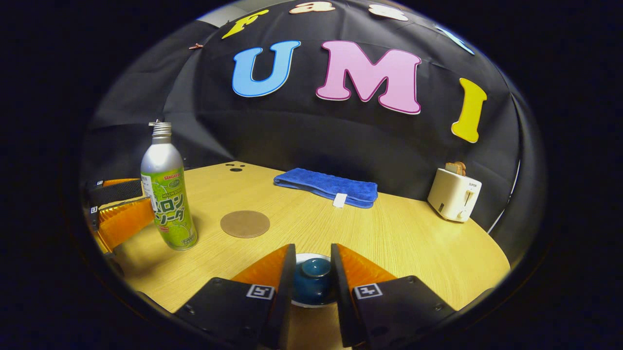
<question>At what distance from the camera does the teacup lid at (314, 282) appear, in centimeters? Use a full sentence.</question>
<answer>Measured from the camera, the teacup lid at (314, 282) is 10.2cm away.</answer>
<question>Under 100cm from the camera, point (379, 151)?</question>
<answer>Yep.</answer>
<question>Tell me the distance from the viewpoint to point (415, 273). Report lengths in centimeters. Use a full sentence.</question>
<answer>The depth of point (415, 273) is 16.8cm.</answer>
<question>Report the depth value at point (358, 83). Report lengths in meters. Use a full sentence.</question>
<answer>In camera coordinates, point (358, 83) has a depth of 0.436m.</answer>
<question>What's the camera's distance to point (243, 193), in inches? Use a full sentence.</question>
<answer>Point (243, 193) sits 17.0in from the camera.</answer>
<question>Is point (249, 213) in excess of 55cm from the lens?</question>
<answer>Nope.</answer>
